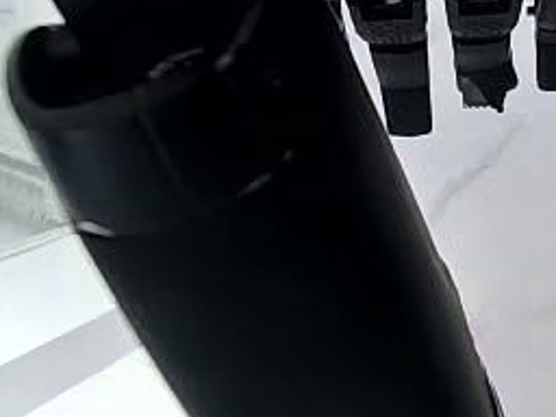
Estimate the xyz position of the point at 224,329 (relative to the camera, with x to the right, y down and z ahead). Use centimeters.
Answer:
(-0.5, 1.2, 7.0)

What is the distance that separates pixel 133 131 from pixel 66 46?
0.037 ft

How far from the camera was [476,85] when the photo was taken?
7.27 inches

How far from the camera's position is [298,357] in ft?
0.232

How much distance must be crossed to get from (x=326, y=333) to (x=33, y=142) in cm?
3.3

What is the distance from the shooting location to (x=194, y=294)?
0.225ft

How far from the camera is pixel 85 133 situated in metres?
0.060

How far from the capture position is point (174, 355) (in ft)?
0.242

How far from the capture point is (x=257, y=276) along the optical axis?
67 mm

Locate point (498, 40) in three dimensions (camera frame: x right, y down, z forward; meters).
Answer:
(0.059, -0.046, 0.168)

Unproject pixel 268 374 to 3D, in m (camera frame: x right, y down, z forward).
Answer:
(-0.001, 0.017, 0.072)

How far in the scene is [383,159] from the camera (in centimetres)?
6.9

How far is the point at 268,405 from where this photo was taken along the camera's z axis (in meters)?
0.074

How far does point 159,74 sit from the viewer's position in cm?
5.9
